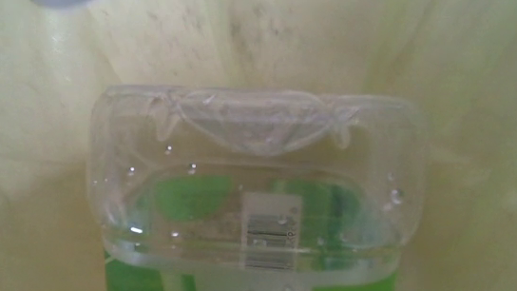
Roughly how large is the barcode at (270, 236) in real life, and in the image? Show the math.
Physical size ≈ 1.2 cm
Opposite edges: (269, 268), (272, 194)
Size in the image = √((272 - 269)² + (268 - 194)²) = 74 px
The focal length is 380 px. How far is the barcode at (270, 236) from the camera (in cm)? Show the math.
Depth = focal length · physical size / size in the image = 380 · 1.2 / 74 = 6.2 cm
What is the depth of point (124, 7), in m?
0.131
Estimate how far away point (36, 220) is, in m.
0.168
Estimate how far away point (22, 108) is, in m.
0.132
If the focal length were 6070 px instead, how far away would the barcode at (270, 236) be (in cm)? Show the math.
Depth = focal length · physical size / size in the image = 6070 · 1.2 / 74 = 98.4 cm
